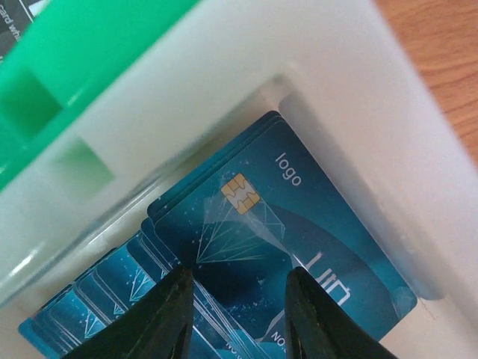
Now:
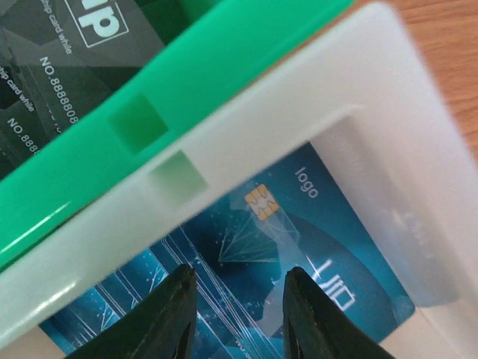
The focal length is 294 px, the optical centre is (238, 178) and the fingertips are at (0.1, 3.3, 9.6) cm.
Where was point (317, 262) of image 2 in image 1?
[306, 256]
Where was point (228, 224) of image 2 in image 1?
[204, 220]
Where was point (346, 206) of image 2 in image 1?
[335, 193]
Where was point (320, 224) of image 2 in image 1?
[306, 214]
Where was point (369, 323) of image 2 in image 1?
[368, 319]
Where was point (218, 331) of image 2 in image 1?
[206, 334]
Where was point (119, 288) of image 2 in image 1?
[100, 293]
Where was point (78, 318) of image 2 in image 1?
[60, 326]
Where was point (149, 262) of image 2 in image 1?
[127, 265]
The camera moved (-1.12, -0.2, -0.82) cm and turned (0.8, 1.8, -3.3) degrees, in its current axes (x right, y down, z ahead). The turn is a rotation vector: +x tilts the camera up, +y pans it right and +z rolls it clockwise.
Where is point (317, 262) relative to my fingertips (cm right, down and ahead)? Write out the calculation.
Same point in image 1: (306, 256)
Lens distortion: small
Without the rotation = (306, 256) rotated by (-0.8, -1.8, 3.3) degrees = (292, 263)
Disparity in x = 292 - 317 = -25 px
Pixels from centre = 292 - 238 = 54 px
Depth = (focal length * move right - pixels from centre * move ahead) / disparity = (294 * (-1.12) - 54 * (-0.82)) / (-25) = (-329.28 - (-44.28)) / (-25) = -285 / (-25) = 11.4 cm
Right of the camera = (x - centre x) * depth / focal length = (317 - 238) * 11.4 / 294 = 3.1 cm
Down from the camera = (y - centre y) * depth / focal length = (262 - 178) * 11.4 / 294 = 3.3 cm
From the fingertips = (right, down, depth) - fingertips = (3.1, 3.3, 11.4) - (0.1, 3.3, 9.6) = (3.0, 0.0, 1.8) cm
Would closing now pinch that exact spot? no
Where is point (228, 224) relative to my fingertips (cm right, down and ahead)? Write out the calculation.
Same point in image 1: (204, 220)
Lens distortion: small
Without the rotation = (204, 220) rotated by (-0.8, -1.8, 3.3) degrees = (192, 222)
Disparity in x = 192 - 228 = -36 px
Pixels from centre = 192 - 238 = -46 px
Depth = (focal length * move right - pixels from centre * move ahead) / disparity = (294 * (-1.12) - (-46) * (-0.82)) / (-36) = (-329.28 - 37.72) / (-36) = -367 / (-36) = 10.2 cm
Right of the camera = (x - centre x) * depth / focal length = (228 - 238) * 10.2 / 294 = -0.3 cm
Down from the camera = (y - centre y) * depth / focal length = (224 - 178) * 10.2 / 294 = 1.6 cm
From the fingertips = (right, down, depth) - fingertips = (-0.3, 1.6, 10.2) - (0.1, 3.3, 9.6) = (-0.4, -1.7, 0.6) cm
Would closing now pinch that exact spot? maybe
